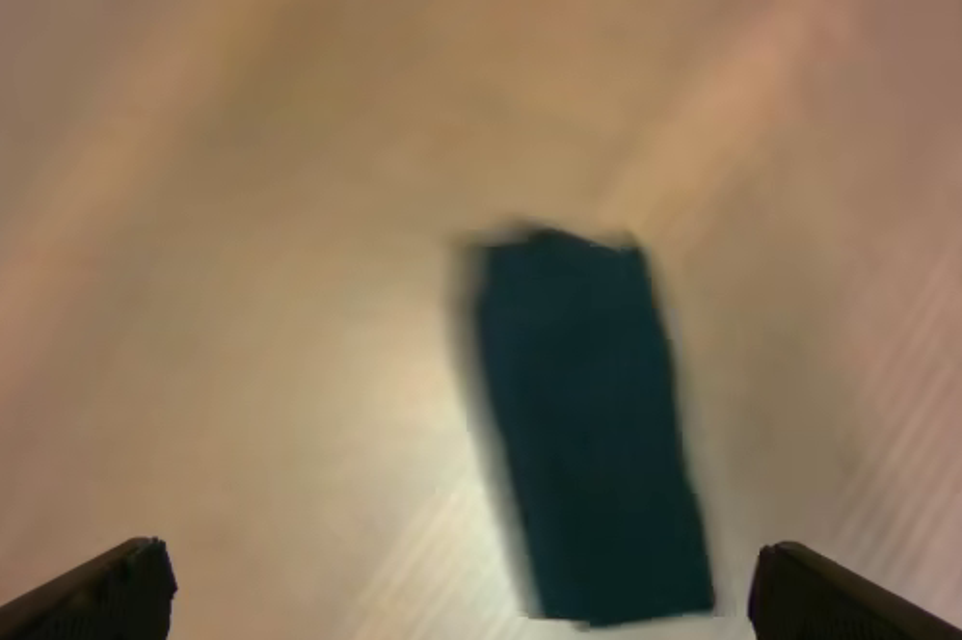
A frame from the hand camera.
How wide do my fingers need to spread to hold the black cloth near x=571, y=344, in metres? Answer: approximately 0.093 m
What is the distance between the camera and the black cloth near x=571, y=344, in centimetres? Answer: approximately 34.5 cm
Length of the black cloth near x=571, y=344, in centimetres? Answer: approximately 21.3 cm
